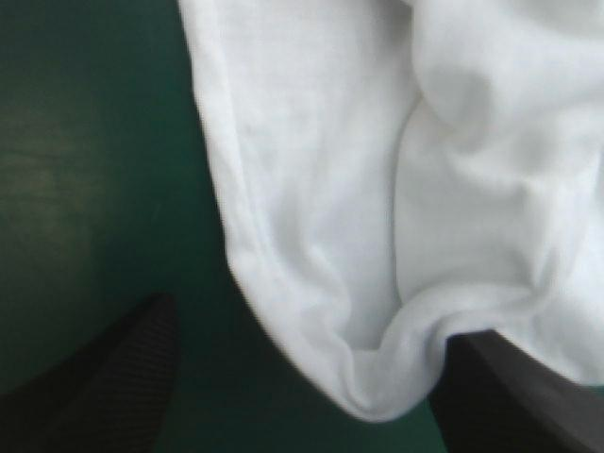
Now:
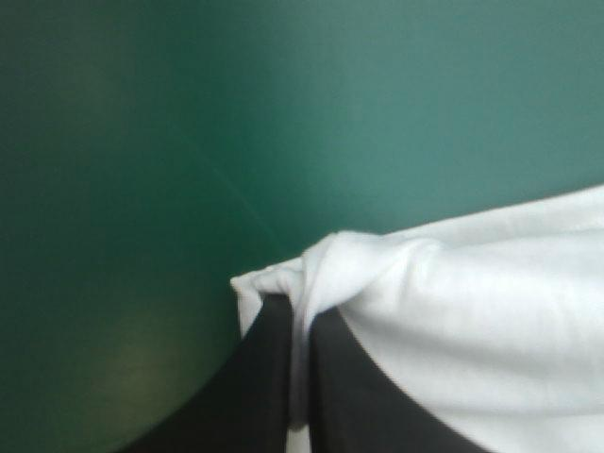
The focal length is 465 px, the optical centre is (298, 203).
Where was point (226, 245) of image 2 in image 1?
out of view
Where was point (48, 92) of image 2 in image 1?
out of view
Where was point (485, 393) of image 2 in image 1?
out of view
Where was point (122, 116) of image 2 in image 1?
out of view
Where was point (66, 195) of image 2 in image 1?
out of view
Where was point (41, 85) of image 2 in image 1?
out of view
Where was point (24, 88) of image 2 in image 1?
out of view
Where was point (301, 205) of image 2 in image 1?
out of view
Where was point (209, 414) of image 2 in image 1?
on the gripper
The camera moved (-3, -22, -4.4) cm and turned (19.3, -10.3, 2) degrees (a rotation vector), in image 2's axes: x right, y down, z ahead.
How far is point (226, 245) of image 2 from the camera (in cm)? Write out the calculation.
In image 1: out of view, so can't triangulate
Depth by eye ≈ 18.0 cm
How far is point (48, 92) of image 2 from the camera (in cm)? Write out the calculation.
In image 1: out of view, so can't triangulate
Depth by eye ≈ 19.3 cm
